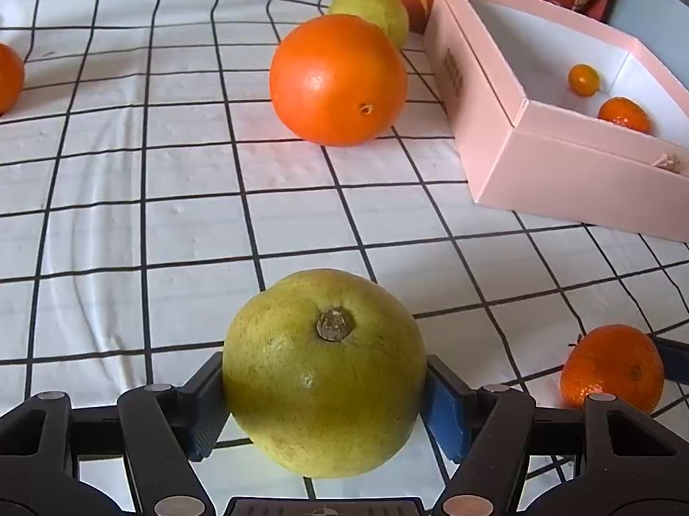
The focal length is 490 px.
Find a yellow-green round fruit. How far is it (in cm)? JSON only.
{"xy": [323, 354], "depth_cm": 10.7}
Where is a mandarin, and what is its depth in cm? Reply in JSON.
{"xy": [338, 74], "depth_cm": 21.0}
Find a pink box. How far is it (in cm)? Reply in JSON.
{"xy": [534, 145], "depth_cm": 21.6}
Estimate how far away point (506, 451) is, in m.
0.074
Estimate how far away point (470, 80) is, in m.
0.263
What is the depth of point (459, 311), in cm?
20.1
